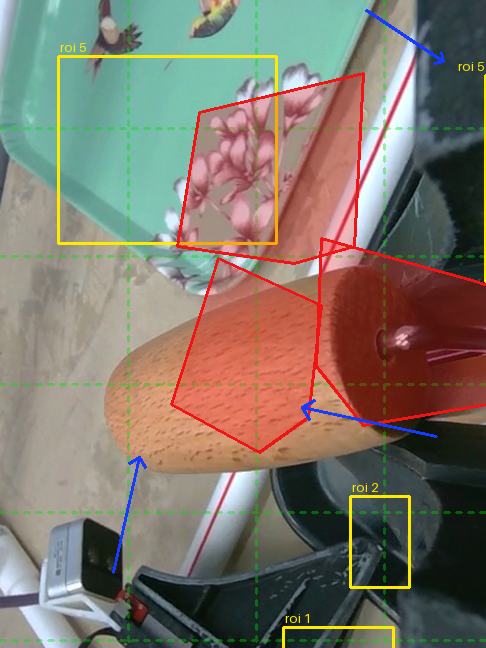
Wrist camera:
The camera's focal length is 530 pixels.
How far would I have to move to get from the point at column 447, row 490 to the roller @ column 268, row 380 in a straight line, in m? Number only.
0.030
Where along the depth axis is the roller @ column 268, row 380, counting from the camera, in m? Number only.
0.078
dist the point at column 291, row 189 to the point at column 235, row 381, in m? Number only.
0.216
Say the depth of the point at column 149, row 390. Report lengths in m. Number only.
0.095
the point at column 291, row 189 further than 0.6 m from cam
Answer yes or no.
No.
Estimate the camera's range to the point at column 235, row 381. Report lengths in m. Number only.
0.082
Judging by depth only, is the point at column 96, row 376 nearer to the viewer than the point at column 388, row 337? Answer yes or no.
No.
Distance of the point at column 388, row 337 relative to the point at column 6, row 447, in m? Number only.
0.508
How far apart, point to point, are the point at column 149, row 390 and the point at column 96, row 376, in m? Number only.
0.332
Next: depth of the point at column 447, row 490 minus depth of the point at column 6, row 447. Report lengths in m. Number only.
-0.449
